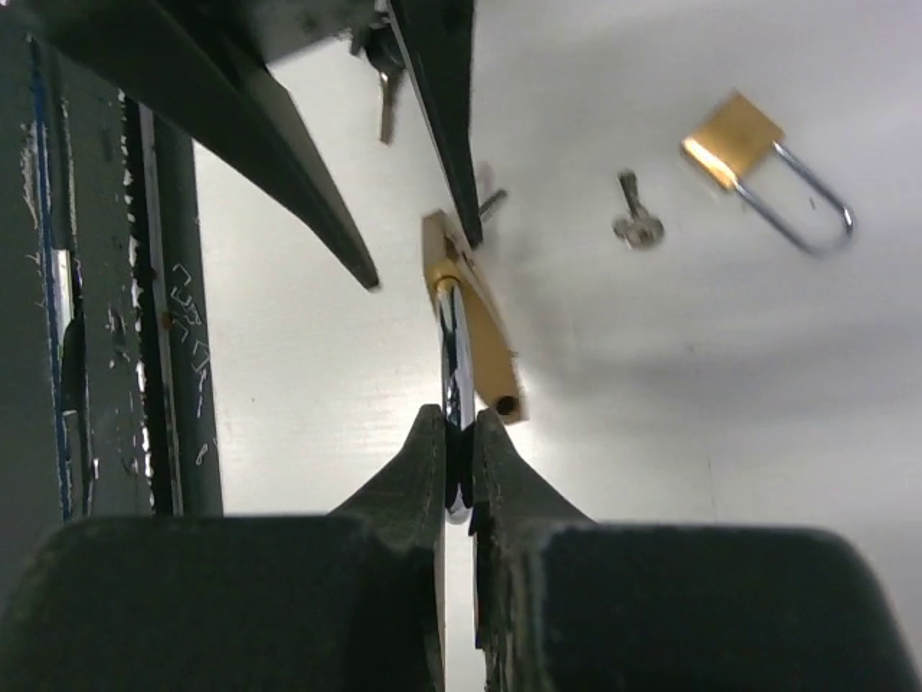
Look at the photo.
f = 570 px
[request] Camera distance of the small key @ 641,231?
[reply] Approx. 23.6cm
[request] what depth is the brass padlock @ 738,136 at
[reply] Approx. 21.8cm
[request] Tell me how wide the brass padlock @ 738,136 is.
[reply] Approx. 2.5cm
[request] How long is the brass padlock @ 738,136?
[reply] Approx. 7.3cm
